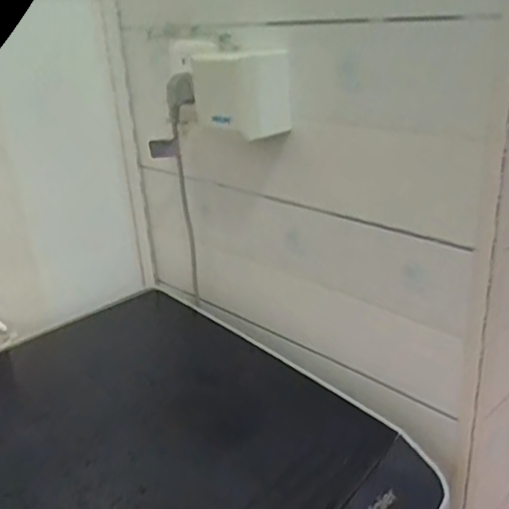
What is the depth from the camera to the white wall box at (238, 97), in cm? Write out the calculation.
Opposite edges: (170, 68), (289, 68)
Real span across the view ≈ 13.0 cm
Span in the image = 289 − 170 = 119 px
Focal length ≈ 560 px
Depth = focal length × real span / span in the image = 560 × 13.0 / 119 = 61.2 cm
